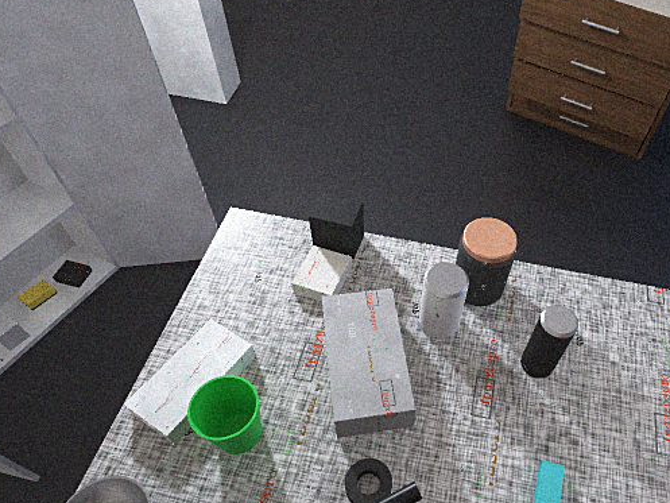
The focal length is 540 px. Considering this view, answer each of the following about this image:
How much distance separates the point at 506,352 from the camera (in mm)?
813

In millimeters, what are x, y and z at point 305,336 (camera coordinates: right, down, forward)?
(-45, 135, 860)

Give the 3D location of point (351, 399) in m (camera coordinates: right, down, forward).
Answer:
(0.023, 0.201, 0.719)

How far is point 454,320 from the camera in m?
0.798

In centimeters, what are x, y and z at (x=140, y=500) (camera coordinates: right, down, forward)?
(-24.6, 32.1, 70.9)

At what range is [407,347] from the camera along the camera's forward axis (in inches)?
32.80

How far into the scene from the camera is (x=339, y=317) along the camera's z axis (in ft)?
2.637

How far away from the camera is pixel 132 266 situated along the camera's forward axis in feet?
6.496

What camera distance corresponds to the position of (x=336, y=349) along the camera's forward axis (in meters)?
0.769

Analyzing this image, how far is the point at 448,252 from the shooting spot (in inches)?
37.29

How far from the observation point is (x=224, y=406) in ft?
2.497

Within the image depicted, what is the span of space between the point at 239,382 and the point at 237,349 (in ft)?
0.313

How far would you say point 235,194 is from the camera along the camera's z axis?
2.173 metres
